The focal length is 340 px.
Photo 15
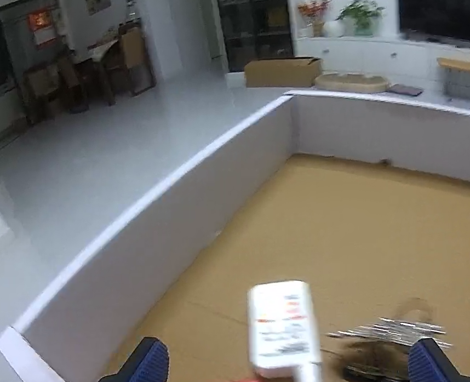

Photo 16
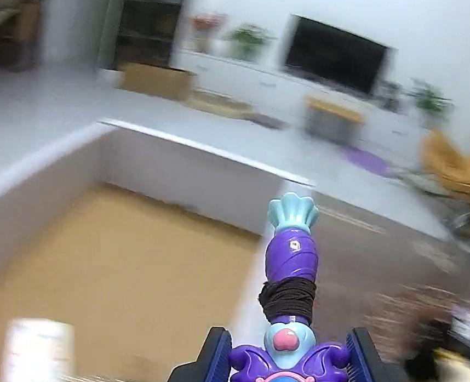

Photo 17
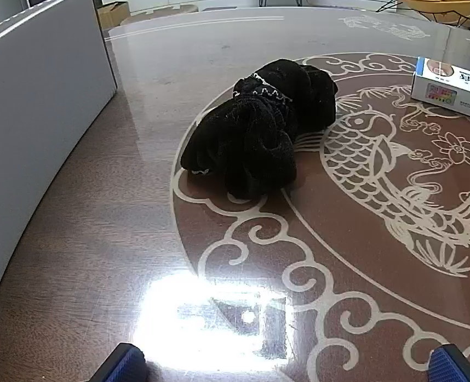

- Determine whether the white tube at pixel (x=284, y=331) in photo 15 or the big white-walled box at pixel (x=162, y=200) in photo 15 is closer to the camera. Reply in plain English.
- Looking at the white tube at pixel (x=284, y=331) in photo 15 and the big white-walled box at pixel (x=162, y=200) in photo 15, what sits nearer the lens is the white tube.
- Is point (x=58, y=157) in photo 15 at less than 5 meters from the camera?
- yes
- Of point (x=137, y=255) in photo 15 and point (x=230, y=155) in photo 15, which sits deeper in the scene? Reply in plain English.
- Of the pair point (x=137, y=255) in photo 15 and point (x=230, y=155) in photo 15, the one farther out is point (x=230, y=155) in photo 15.
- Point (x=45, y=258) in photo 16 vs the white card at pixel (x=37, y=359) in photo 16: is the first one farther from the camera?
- yes
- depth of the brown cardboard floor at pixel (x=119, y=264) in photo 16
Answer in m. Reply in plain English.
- The brown cardboard floor at pixel (x=119, y=264) in photo 16 is at a depth of 0.389 meters.
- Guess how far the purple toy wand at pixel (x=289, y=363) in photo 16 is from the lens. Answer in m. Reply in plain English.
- In camera coordinates, the purple toy wand at pixel (x=289, y=363) in photo 16 has a depth of 0.102 meters.
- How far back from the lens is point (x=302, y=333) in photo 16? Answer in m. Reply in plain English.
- The distance between the camera and point (x=302, y=333) in photo 16 comes out to 0.108 meters.
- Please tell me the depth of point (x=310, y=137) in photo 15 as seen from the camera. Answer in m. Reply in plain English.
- From the lens, point (x=310, y=137) in photo 15 is about 0.497 meters away.
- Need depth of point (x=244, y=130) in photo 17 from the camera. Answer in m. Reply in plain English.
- From the lens, point (x=244, y=130) in photo 17 is about 0.164 meters away.
